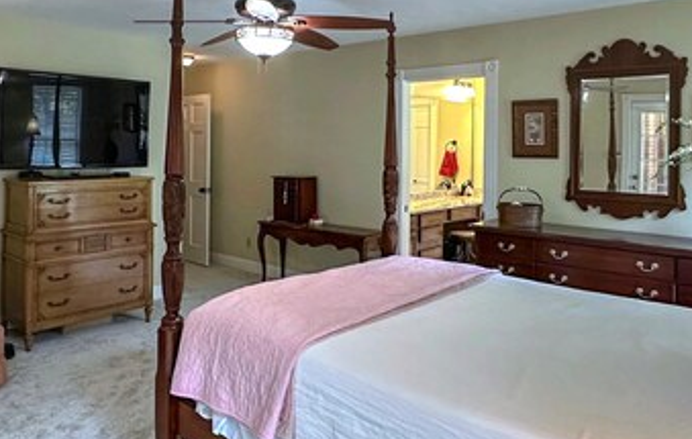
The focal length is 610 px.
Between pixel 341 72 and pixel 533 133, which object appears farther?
pixel 341 72

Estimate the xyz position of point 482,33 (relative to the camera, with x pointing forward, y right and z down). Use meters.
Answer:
(5.09, 1.08, -1.51)

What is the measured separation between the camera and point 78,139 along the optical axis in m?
4.83

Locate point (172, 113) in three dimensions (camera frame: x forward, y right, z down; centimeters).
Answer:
(247, -73, -44)

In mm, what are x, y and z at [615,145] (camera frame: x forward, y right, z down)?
(4577, 1873, -525)

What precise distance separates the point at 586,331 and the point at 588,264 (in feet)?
6.66

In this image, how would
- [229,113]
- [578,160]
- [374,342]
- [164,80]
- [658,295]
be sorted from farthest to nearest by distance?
[229,113], [164,80], [578,160], [658,295], [374,342]

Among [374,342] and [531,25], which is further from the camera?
[531,25]

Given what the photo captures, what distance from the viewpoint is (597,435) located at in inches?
57.3

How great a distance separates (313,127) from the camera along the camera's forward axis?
627 cm

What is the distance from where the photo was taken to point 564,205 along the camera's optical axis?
482cm

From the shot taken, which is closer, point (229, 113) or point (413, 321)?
point (413, 321)

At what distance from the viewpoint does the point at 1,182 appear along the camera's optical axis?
4.53 m

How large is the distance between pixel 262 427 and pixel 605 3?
3832 millimetres

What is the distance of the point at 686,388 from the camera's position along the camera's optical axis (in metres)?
1.75

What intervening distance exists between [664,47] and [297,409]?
3.74m

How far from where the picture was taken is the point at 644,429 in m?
1.50

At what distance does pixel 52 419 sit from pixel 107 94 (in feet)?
9.34

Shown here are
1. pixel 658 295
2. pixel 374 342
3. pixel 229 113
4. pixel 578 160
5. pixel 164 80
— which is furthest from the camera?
pixel 229 113

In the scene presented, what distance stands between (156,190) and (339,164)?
5.95 ft

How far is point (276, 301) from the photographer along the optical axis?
7.69 feet

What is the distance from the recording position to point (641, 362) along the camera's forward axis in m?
1.96

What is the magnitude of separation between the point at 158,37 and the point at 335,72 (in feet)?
5.71
